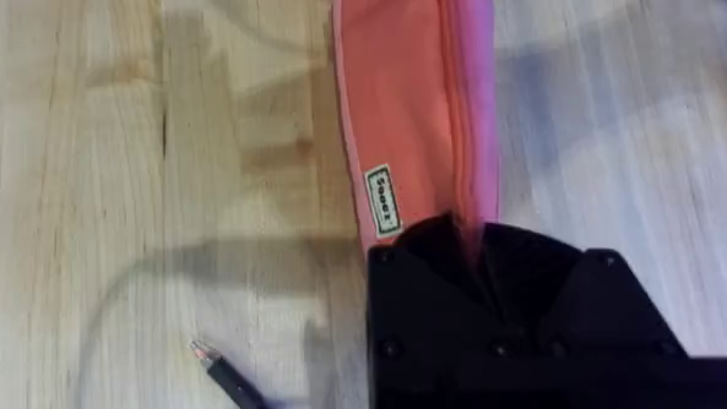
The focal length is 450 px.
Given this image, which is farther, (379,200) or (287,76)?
(287,76)

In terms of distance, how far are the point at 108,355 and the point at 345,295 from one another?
0.439ft

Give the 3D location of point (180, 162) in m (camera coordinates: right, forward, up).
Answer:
(-0.111, 0.269, 0.026)

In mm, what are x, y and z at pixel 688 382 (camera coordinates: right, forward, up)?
(63, 87, -35)

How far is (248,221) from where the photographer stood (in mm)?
267

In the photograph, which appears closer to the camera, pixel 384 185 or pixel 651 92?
pixel 384 185

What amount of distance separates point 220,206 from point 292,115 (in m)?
0.072

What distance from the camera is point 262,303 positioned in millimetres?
258

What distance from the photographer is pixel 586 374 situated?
3.59 inches

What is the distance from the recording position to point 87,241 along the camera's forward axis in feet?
0.837

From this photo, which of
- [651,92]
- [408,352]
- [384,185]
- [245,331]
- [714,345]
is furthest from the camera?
[651,92]

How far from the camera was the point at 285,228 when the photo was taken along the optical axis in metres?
0.268

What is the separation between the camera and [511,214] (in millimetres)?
285

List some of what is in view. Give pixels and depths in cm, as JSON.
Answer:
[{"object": "dark slim pen", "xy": [226, 378], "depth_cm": 24.0}]

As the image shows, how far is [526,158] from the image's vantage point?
0.294 m

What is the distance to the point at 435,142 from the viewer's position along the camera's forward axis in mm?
209

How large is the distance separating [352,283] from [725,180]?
0.263 metres

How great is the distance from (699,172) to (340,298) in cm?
25.7
